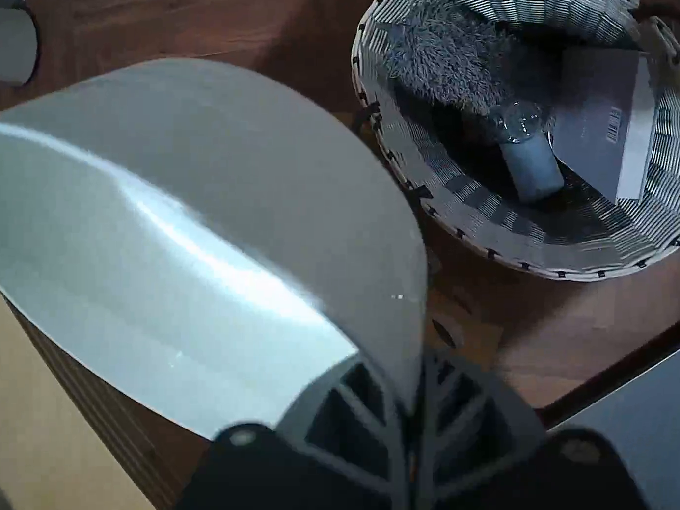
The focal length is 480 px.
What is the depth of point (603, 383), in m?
0.83
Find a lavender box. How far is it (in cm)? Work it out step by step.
Position in the image: (599, 116)
Opposite edges: (595, 189), (610, 47)
Size in the image = sqrt((610 - 595)**2 + (189 - 47)**2) = 143 px
True size ~ 16.3 cm
Depth = focal length * true size / size in the image = 480 * 16.3 / 143 = 54.7 cm
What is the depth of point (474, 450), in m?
0.08
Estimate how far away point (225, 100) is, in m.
0.10
